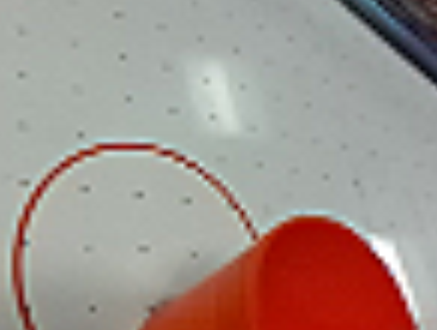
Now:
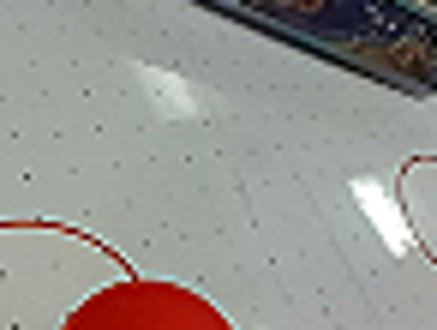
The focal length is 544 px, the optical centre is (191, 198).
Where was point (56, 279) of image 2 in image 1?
[186, 215]
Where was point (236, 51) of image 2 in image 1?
[369, 55]
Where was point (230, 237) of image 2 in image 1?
hidden
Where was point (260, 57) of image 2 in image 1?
[389, 68]
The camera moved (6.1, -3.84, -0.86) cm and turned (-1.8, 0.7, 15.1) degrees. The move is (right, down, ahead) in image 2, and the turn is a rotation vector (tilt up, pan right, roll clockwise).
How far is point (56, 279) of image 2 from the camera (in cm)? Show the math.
Same point in image 1: (186, 215)
Lens distortion: small
With the camera's turn undone = (186, 215) rotated by (1.8, -0.7, -15.1) degrees = (182, 200)
Parallax in x = 182 - 56 = 126 px
Pixels from centre = 182 - 191 = -9 px
Depth = (focal length · move right - pixels from centre · move ahead) / parallax = (544 · 6.1 - (-9) · (-0.86)) / 126 = (3318.4 - 7.74) / 126 = 3310.66 / 126 = 26.3 cm
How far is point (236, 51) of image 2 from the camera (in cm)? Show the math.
Same point in image 1: (369, 55)
Lens distortion: small
With the camera's turn undone = (369, 55) rotated by (1.8, -0.7, -15.1) degrees = (318, -4)
Parallax in x = 318 - 236 = 82 px
Pixels from centre = 318 - 191 = 127 px
Depth = (focal length · move right - pixels from centre · move ahead) / parallax = (544 · 6.1 - 127 · (-0.86)) / 82 = (3318.4 - (-109.22)) / 82 = 3427.62 / 82 = 41.8 cm
